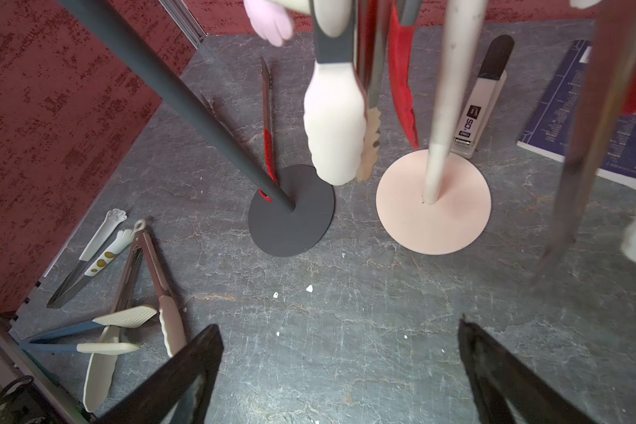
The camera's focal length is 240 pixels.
Question: in the photo, which way should the gripper shift sideways to get in line with the cream-white rack near (442, 101)?
A) right
B) left
Answer: A

Question: Move the stapler, not the camera: which way, horizontally, gets it centred in the image?
A) right
B) left
Answer: B

Question: In this wrist-camera image, is the cream-white rack near (442, 101) farther from the camera than the stapler or closer to it?
A) farther
B) closer
Answer: B

Question: Up or down: which image direction moves the gripper away from the cream-white rack near (442, 101)?
A) down
B) up
Answer: A

Question: To move away from the stapler, should the gripper go up or down in the image?
A) down
B) up
Answer: A

